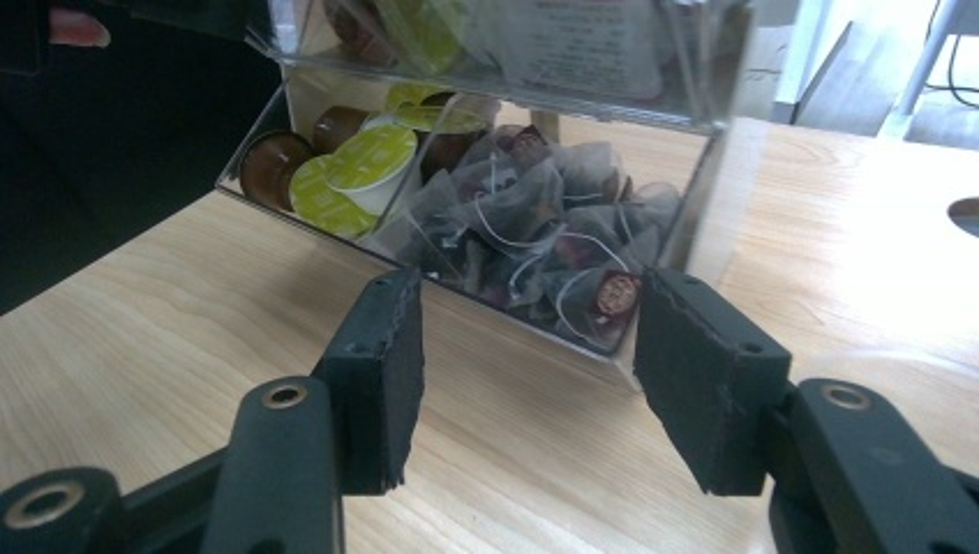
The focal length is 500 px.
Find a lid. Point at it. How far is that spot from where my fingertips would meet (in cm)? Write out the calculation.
Where the fingertips would meet: pixel (528, 305), depth ≈ 11.2 cm
Lid: pixel (372, 155), depth ≈ 26.4 cm
Ahead = object depth - fingertip depth = 26.4 - 11.2 = 15.2 cm
Right of the fingertips ≈ -7.0 cm
Down from the fingertips ≈ -7.0 cm
Distance = √(ahead² + right² + down²) = √(15.2² + (-7.0)² + (-7.0)²) = 18.1 cm
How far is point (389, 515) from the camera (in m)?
0.219
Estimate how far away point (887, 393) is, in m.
0.231
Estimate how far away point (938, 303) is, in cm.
26.5
